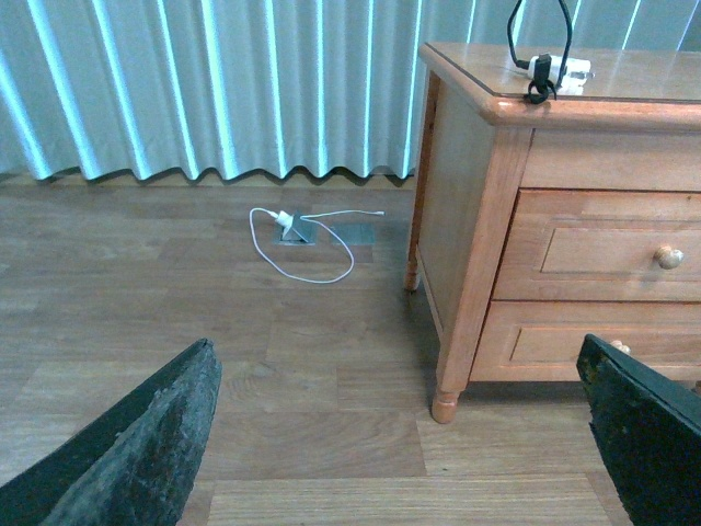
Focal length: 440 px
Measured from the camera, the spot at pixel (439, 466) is 65.8 cm away.
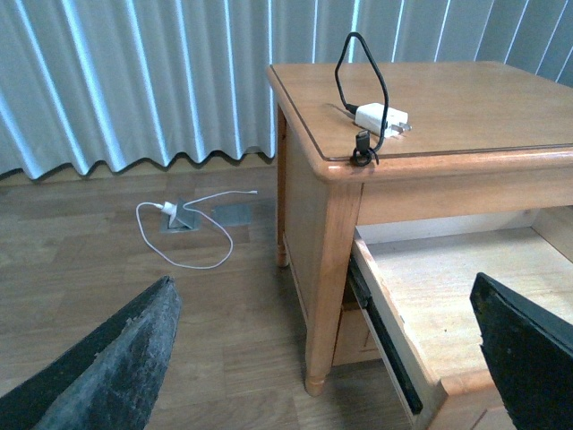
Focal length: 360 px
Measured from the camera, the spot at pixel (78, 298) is 88.7 cm away.
